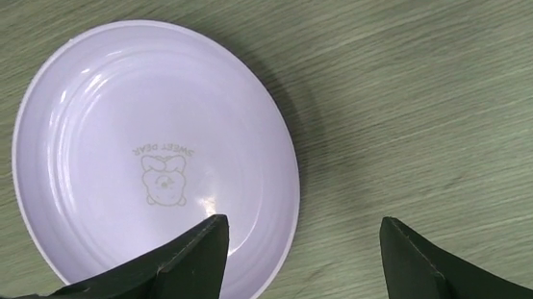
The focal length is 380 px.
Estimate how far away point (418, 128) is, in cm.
22.4
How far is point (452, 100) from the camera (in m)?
0.218
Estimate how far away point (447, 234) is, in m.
0.233
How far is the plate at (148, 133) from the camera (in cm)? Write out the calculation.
True size ≈ 19.0 cm
Edges: (15, 128), (298, 198)
Size in the image = √((298 − 15)² + (198 − 128)²) = 292 px
Distance = focal length × true size / size in the image = 380 × 19.0 / 292 = 24.7 cm
